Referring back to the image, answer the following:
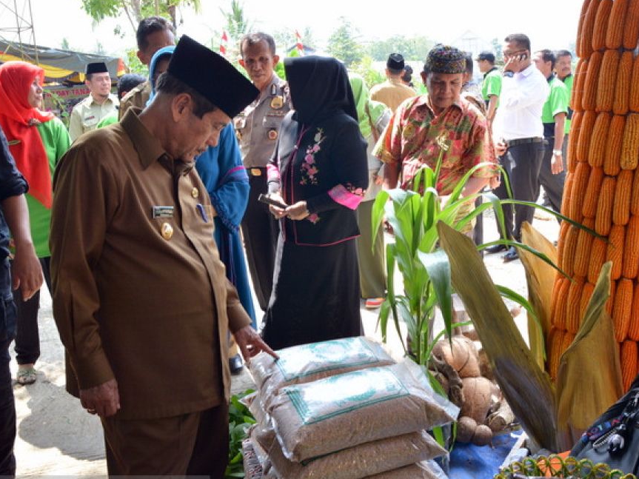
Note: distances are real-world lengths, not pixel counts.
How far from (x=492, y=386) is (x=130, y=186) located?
2.11m

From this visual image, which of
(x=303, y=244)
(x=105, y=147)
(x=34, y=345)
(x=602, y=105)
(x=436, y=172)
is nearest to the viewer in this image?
(x=105, y=147)

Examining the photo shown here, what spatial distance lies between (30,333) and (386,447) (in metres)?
2.60

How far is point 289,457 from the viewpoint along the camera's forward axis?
1.73 meters

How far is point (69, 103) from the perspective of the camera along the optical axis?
48.1ft

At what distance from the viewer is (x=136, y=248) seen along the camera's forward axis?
1.57 m

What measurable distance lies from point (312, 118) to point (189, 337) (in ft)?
5.50

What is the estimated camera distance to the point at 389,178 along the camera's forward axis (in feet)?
12.0

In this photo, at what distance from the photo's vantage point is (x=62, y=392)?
3672mm

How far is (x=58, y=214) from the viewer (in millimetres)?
1518

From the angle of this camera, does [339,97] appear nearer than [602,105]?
No

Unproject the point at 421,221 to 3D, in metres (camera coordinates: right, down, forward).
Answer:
(0.39, -0.07, 2.32)

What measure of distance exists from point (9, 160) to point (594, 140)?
2.23 metres

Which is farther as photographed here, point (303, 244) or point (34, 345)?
point (34, 345)

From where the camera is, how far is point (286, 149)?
3162mm

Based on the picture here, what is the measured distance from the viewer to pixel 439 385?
7.80ft

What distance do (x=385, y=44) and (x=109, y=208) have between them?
5613 centimetres

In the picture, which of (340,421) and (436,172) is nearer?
(340,421)

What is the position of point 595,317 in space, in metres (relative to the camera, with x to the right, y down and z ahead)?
(0.94, 0.27, 2.06)

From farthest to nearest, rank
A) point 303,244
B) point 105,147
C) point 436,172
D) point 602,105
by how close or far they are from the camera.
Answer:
point 303,244 → point 436,172 → point 602,105 → point 105,147

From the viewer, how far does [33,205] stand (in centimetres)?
371

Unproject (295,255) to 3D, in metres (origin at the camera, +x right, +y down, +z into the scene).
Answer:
(-0.12, 0.08, 3.17)

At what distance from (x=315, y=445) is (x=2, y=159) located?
1.62 m
